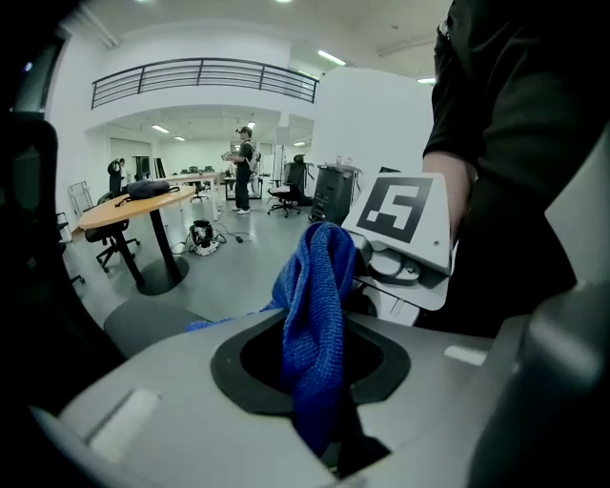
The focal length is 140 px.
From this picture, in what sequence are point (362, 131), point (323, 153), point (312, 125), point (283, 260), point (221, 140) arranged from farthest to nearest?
point (221, 140), point (312, 125), point (323, 153), point (362, 131), point (283, 260)

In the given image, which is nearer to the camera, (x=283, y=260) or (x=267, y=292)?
(x=267, y=292)

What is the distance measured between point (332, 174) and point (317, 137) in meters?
2.047

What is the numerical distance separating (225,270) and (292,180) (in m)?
2.136

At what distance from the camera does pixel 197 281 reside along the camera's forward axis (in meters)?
1.073

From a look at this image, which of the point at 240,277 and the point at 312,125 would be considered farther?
the point at 312,125

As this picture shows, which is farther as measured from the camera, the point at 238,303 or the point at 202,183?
the point at 202,183

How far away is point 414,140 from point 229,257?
2.690 metres

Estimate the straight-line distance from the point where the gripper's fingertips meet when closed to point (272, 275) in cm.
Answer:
126.4

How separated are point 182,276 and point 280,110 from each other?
3.934 meters

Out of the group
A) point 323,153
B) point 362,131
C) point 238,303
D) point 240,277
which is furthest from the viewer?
point 323,153

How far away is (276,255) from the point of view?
1583 mm

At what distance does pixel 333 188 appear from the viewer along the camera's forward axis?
6.515 ft

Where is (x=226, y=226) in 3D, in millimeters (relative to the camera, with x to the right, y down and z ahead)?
(-1252, -210, 2056)

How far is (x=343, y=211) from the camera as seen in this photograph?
214.2cm

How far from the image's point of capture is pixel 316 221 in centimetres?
237.3

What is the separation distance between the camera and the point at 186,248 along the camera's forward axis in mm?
1451

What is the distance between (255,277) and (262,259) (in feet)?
0.910

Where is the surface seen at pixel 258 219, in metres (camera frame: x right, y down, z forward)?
(-0.845, -0.354, 2.430)

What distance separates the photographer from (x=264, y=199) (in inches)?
143.16

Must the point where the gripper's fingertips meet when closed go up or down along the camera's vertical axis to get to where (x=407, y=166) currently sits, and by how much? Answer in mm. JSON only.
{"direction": "up", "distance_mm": 1029}

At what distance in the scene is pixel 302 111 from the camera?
2.973 meters

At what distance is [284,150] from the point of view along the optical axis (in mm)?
2851

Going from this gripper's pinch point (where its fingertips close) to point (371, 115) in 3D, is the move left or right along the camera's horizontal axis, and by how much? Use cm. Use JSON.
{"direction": "right", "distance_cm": 104.5}

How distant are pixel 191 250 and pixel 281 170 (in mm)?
2537

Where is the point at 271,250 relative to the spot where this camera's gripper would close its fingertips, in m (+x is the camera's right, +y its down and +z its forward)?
(-0.431, 0.069, 1.551)

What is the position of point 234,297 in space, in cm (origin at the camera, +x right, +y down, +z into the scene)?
(-56.8, 45.8, 101.9)
